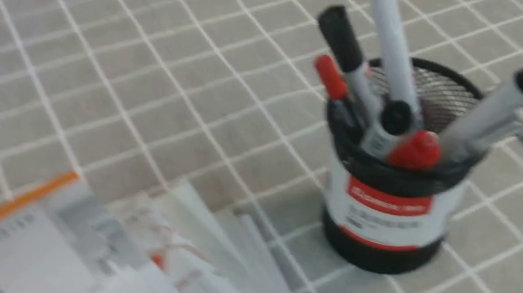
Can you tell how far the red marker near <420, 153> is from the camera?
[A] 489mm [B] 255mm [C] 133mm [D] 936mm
B
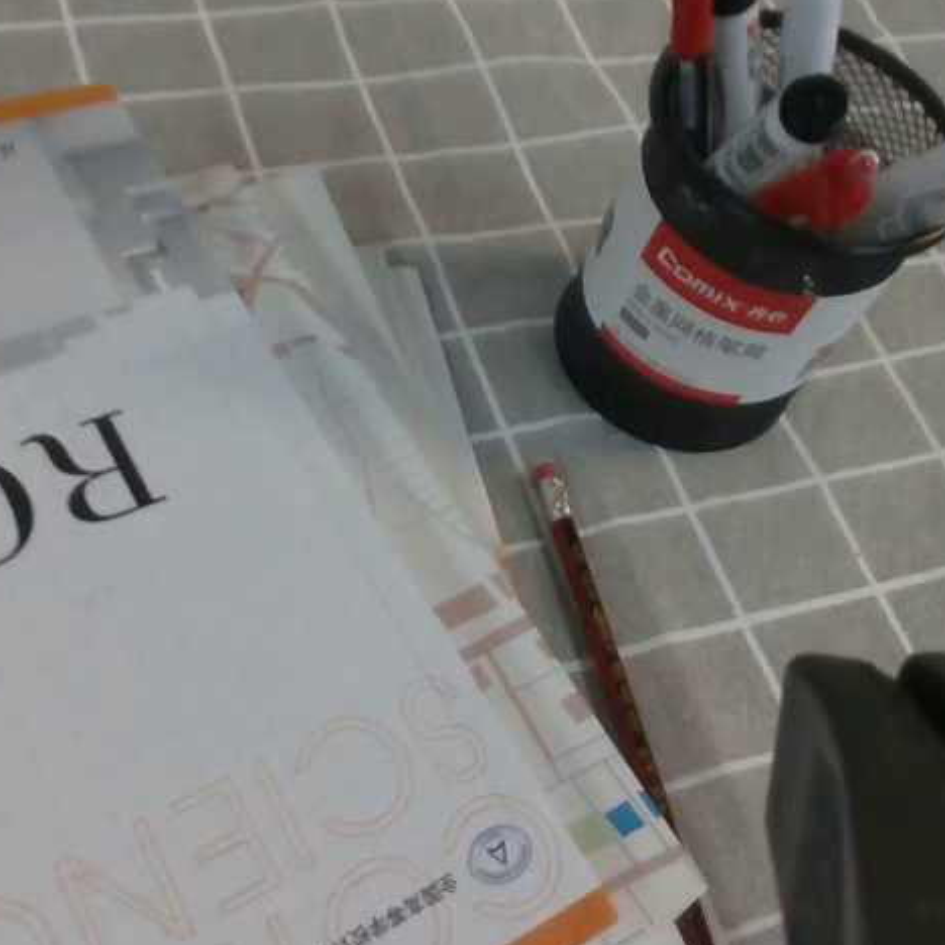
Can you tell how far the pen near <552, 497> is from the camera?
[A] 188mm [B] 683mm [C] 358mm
C
